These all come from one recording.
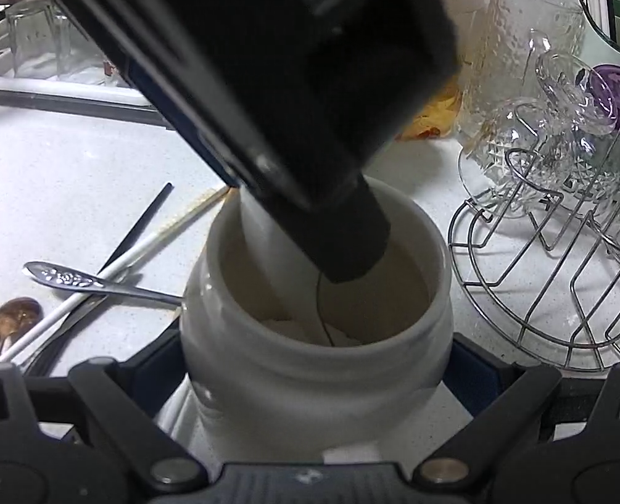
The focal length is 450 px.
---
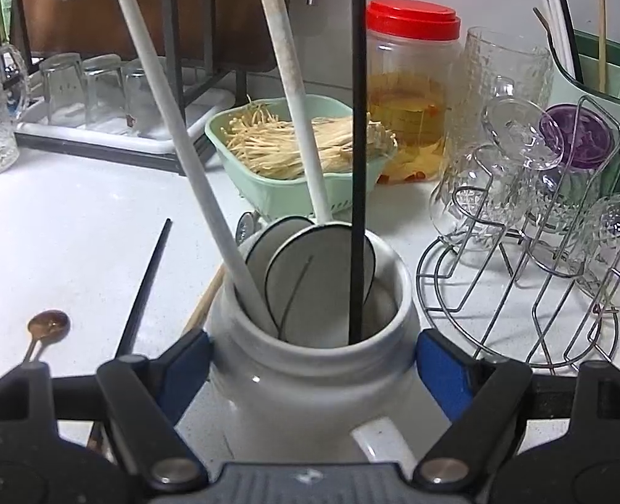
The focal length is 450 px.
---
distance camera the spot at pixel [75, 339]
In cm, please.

27.9 cm

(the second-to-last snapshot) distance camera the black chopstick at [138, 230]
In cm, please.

28.2 cm

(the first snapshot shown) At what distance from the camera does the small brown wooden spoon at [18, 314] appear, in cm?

22.5 cm

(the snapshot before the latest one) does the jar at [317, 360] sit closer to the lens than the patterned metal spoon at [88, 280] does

yes

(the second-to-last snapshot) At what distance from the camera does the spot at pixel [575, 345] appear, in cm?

24.1 cm

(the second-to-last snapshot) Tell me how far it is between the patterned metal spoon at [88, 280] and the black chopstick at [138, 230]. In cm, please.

5.1 cm

